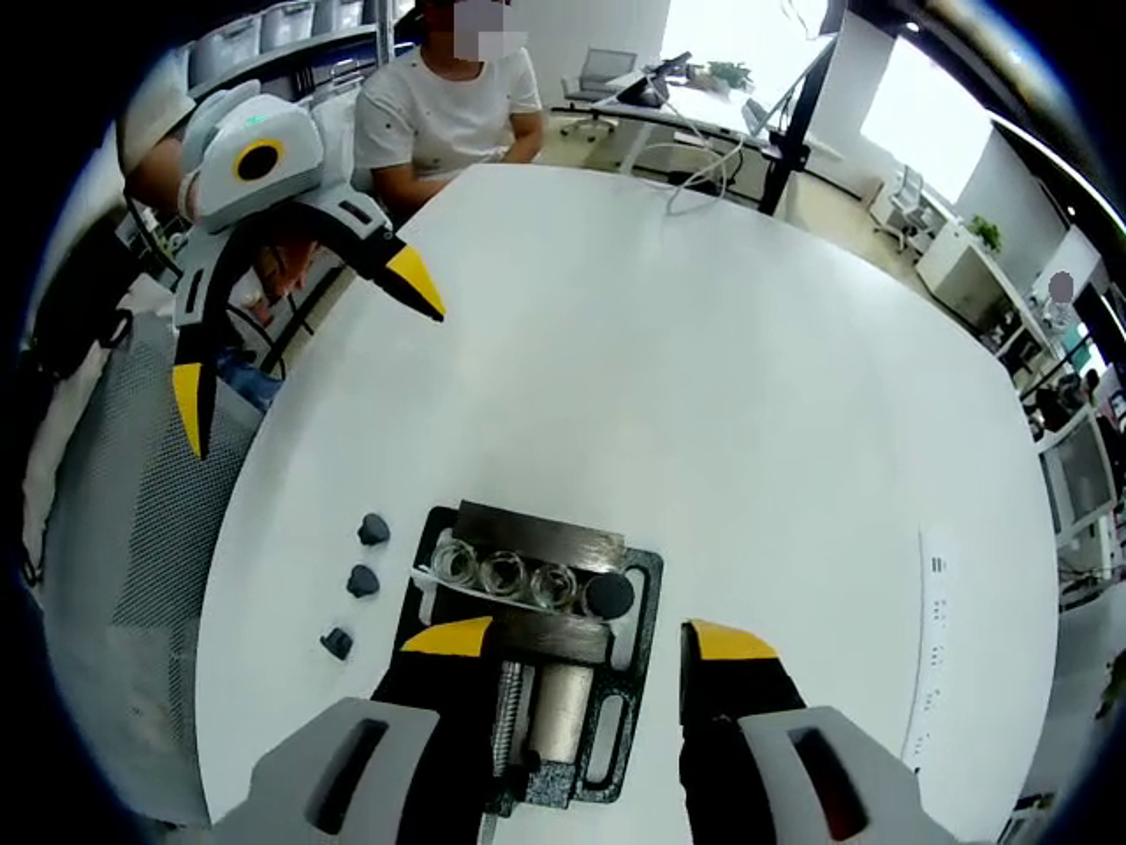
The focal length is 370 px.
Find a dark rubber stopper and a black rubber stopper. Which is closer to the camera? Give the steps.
Dark rubber stopper: at (373, 532), depth ≈ 18.7 cm
Black rubber stopper: at (607, 594), depth ≈ 13.9 cm
Compare the depths: 13.9 < 18.7
Answer: black rubber stopper
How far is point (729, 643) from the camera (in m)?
0.083
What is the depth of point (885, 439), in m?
0.263
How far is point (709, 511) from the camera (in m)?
0.223
